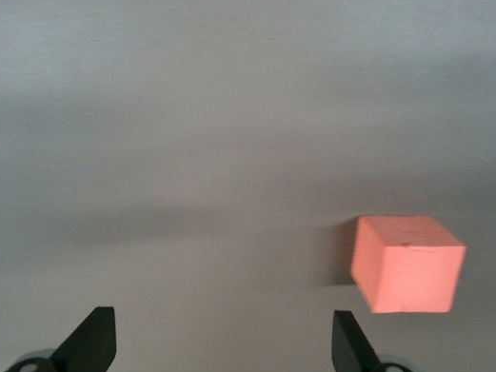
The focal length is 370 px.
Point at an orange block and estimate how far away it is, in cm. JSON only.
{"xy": [406, 258], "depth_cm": 27.3}
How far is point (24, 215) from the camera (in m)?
0.322
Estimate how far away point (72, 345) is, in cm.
11.8
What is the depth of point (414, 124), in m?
0.297
